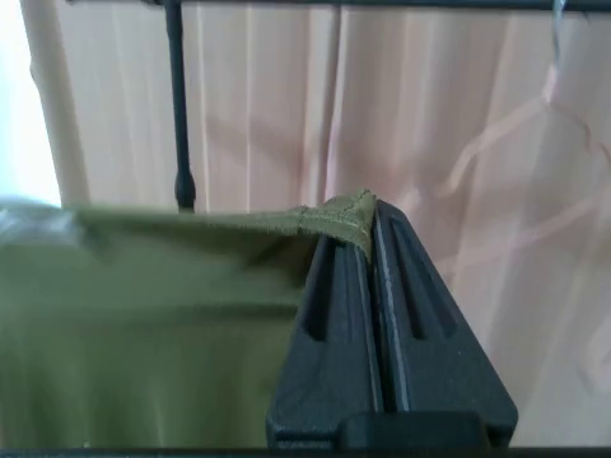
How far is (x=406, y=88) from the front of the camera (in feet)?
2.191

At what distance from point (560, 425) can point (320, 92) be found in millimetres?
780

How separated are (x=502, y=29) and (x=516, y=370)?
602mm

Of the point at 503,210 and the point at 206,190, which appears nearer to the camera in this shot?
the point at 503,210

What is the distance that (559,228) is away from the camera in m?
0.628

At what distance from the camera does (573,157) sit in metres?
0.582

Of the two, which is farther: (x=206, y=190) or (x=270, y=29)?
(x=206, y=190)

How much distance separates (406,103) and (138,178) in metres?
0.752

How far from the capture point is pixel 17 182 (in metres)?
1.485

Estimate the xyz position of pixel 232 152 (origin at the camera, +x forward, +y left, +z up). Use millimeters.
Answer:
(903, 155, 166)

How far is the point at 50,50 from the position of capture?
3.651ft

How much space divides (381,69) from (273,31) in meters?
0.211

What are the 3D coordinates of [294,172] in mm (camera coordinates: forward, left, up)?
(853, 20, 116)

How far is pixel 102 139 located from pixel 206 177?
1.204 ft

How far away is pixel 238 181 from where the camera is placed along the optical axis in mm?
920

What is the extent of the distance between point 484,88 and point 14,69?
1288 millimetres

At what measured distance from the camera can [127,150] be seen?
1.092 metres

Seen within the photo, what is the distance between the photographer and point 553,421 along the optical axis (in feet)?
2.497

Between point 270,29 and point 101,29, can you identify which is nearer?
point 270,29

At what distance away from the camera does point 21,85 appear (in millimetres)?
1242

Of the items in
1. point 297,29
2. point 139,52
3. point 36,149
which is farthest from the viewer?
point 36,149

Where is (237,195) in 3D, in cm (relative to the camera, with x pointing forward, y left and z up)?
(93.9, 15.0, 7.6)

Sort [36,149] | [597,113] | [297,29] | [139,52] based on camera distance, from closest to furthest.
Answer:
[597,113]
[297,29]
[139,52]
[36,149]
